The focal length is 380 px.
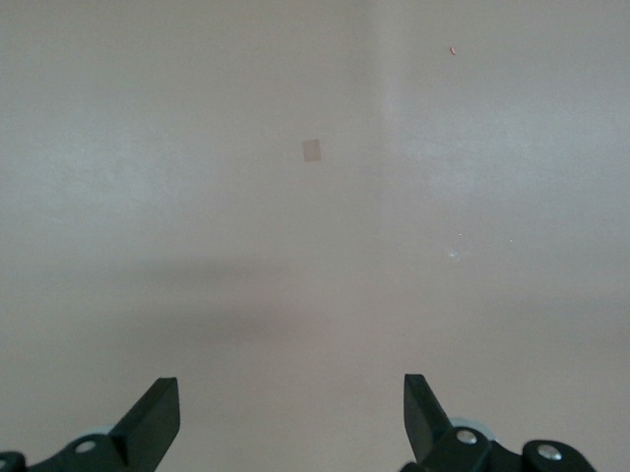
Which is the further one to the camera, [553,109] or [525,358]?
[525,358]

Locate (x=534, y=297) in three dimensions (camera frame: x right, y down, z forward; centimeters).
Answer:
(30.7, 8.1, 53.8)

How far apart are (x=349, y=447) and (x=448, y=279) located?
0.30 metres

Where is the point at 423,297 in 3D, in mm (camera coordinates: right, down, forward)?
(151, 82, 546)

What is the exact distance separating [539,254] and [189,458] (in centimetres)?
61.0

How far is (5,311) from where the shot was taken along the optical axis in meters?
0.58

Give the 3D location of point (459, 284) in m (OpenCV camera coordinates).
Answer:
(0.201, 0.063, 0.541)

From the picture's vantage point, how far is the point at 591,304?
1.755ft

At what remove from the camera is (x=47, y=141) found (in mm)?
547

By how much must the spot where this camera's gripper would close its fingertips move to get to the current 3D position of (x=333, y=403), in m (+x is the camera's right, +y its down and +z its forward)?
(0.033, 0.184, 0.407)

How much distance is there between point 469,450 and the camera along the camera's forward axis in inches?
3.88

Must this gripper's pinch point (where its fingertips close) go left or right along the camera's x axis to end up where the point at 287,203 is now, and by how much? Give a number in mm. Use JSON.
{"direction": "left", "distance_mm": 32}

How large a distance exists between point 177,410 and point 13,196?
0.58m

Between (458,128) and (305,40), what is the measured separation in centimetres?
23.9

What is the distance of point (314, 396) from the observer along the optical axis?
1.876 ft

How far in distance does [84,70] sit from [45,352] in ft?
1.40

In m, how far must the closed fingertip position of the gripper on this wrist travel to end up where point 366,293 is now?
0.39

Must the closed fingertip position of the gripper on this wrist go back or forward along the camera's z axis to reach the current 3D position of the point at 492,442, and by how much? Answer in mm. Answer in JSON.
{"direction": "back", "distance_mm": 57}

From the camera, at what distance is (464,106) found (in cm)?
51.4

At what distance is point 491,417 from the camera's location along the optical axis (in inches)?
22.08

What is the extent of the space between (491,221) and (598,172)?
6.11 inches

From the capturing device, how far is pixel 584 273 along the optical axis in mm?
530

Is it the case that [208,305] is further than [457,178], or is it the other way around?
[208,305]

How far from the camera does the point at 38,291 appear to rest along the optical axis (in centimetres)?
57.4
